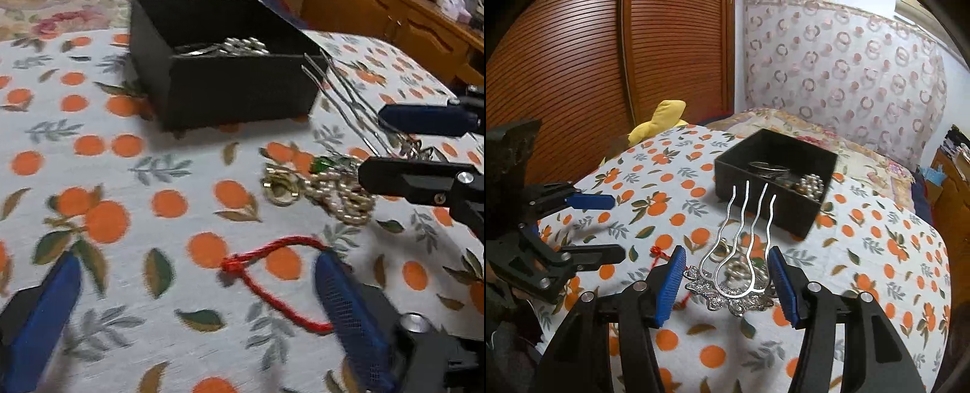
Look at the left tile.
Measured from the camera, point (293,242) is 7.5 in away.
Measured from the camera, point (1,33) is 30.5 in away.
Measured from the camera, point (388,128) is 7.6 in away.
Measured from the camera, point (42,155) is 7.4 in away.
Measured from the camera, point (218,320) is 6.0 in away.
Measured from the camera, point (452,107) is 6.6 in away.
